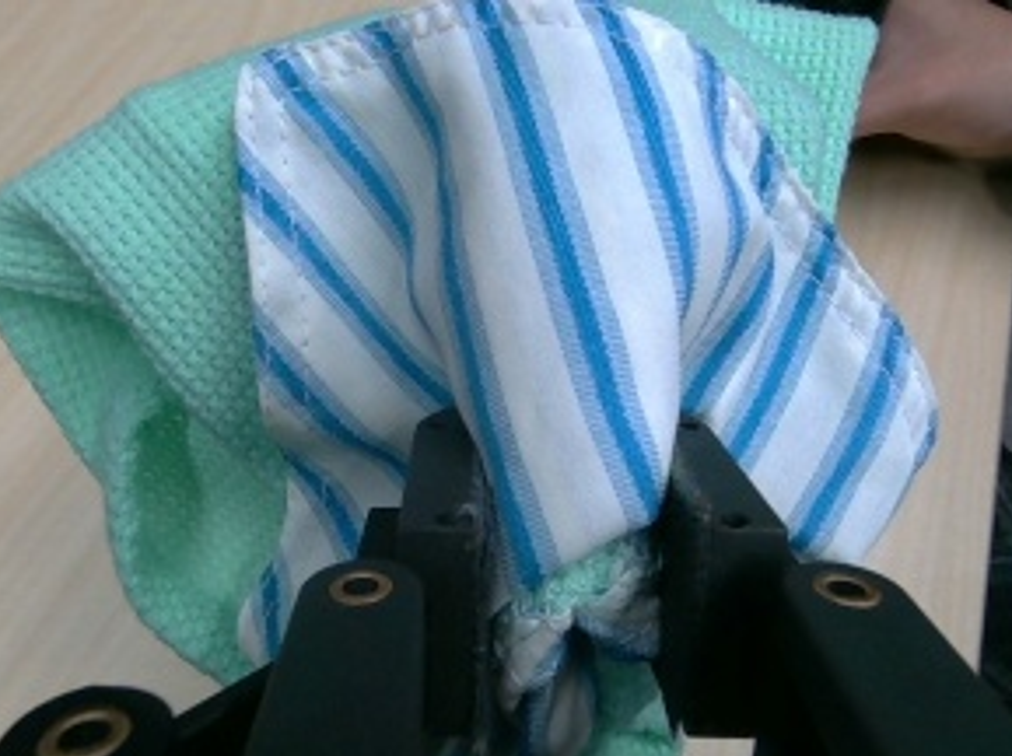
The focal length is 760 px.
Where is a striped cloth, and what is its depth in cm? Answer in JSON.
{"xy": [548, 257], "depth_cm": 8.6}
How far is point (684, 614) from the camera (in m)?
0.081
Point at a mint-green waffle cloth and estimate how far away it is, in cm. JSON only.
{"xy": [110, 229], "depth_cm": 10.6}
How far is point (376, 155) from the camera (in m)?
0.099
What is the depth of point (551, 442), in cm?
8.5
